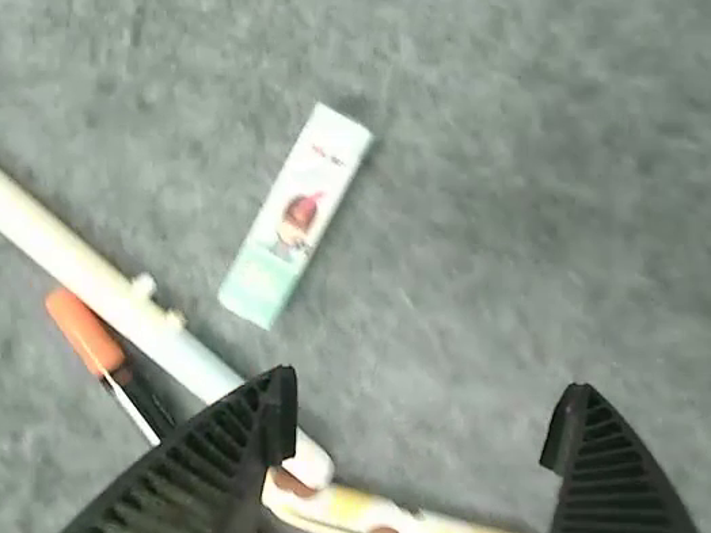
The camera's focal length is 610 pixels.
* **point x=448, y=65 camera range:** 0.181 meters
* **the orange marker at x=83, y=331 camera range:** 0.177 meters
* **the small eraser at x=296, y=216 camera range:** 0.174 meters
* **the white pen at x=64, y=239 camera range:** 0.175 meters
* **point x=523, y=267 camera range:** 0.185 meters
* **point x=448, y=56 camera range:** 0.181 meters
